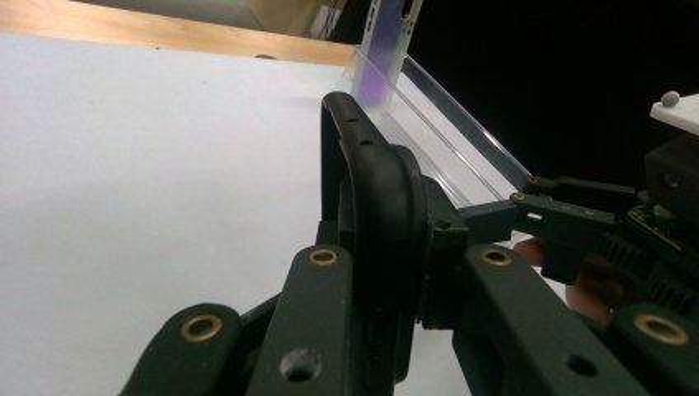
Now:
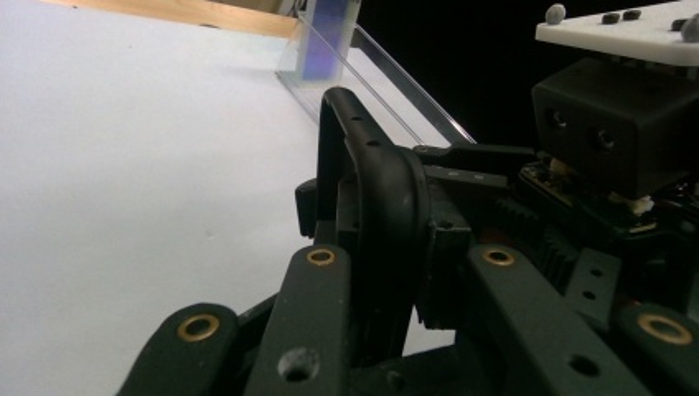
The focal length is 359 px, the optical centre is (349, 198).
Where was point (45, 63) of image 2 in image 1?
[138, 103]
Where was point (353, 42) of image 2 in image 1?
[403, 70]
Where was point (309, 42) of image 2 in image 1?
[363, 72]
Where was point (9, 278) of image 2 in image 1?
[127, 304]
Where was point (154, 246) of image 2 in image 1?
[239, 274]
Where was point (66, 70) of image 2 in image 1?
[155, 108]
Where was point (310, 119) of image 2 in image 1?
hidden
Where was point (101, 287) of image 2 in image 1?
hidden
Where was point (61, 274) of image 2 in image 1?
[167, 301]
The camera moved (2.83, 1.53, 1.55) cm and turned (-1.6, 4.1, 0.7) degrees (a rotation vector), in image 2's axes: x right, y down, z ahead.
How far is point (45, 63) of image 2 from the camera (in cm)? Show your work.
Same point in image 1: (138, 103)
Lens distortion: small
With the camera's turn undone = (138, 103) rotated by (1.6, -4.1, -0.7) degrees = (99, 90)
Shift in x = 99 - 45 = 54 px
Pixels from centre = 99 - 349 = -250 px
Depth = (focal length * move right - pixels from centre * move ahead) / shift = (359 * 2.83 - (-250) * 1.55) / 54 = (1015.97 - (-387.5)) / 54 = 1403.47 / 54 = 26.0 cm
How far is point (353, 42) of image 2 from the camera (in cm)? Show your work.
Same point in image 1: (403, 70)
Lens distortion: small
With the camera's turn undone = (403, 70) rotated by (1.6, -4.1, -0.7) degrees = (376, 59)
Shift in x = 376 - 353 = 23 px
Pixels from centre = 376 - 349 = 27 px
Depth = (focal length * move right - pixels from centre * move ahead) / shift = (359 * 2.83 - 27 * 1.55) / 23 = (1015.97 - 41.85) / 23 = 974.12 / 23 = 42.4 cm
